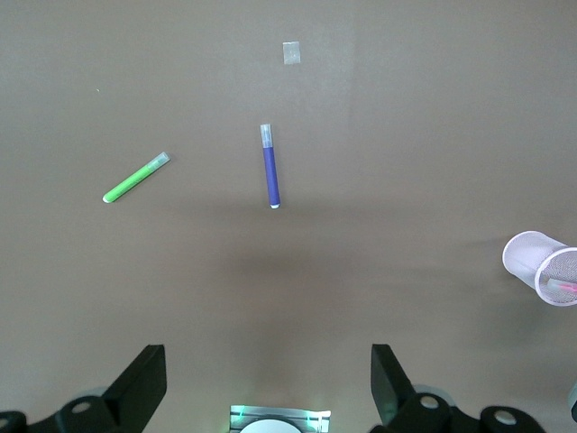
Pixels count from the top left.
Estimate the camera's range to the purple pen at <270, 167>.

Roughly 54.1 centimetres.

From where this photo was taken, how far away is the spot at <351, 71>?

Its depth is about 50.7 centimetres.

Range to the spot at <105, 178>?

Its depth is about 56.8 centimetres.

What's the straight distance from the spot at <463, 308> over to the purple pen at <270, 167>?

About 41.2 centimetres, straight-line.

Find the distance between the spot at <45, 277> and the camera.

Depth: 62.3 centimetres.

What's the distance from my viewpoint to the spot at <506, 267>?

That's 57.8 centimetres.

